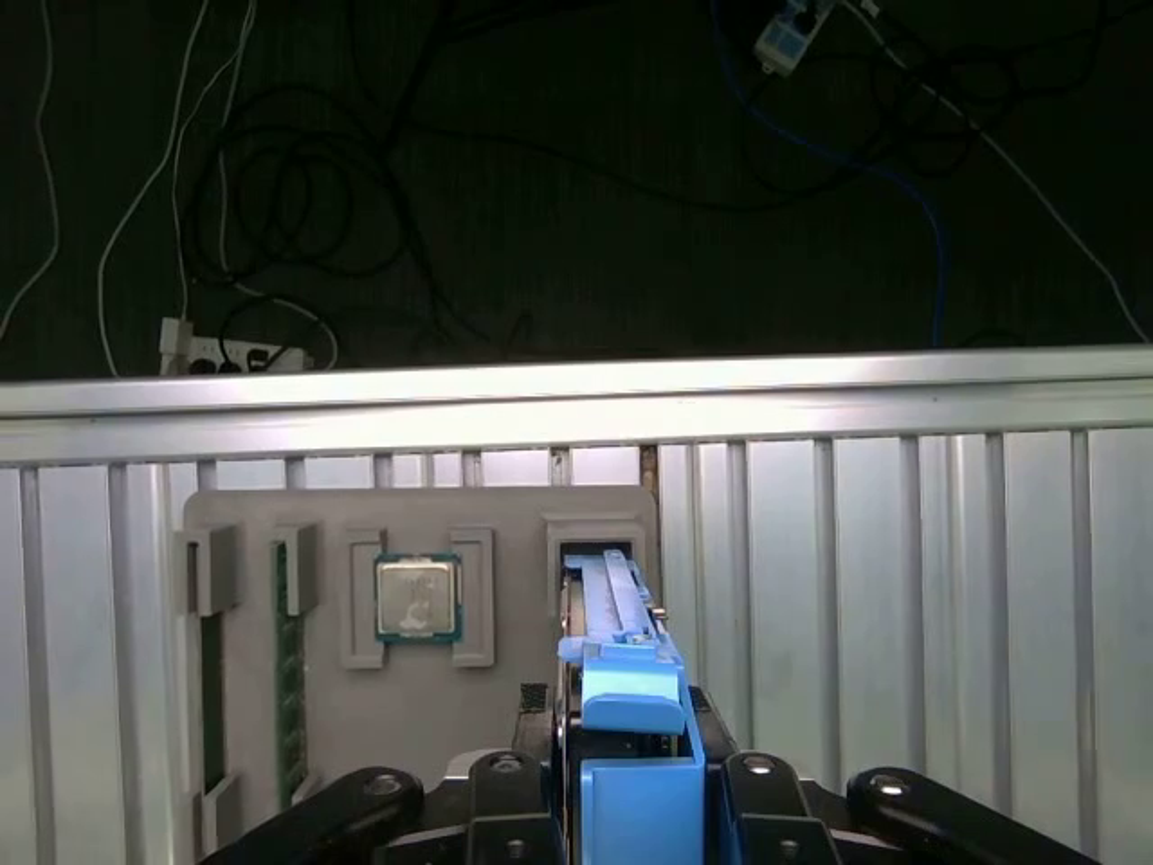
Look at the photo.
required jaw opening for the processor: 4 cm
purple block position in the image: Not found
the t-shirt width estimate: T-shirt not visible
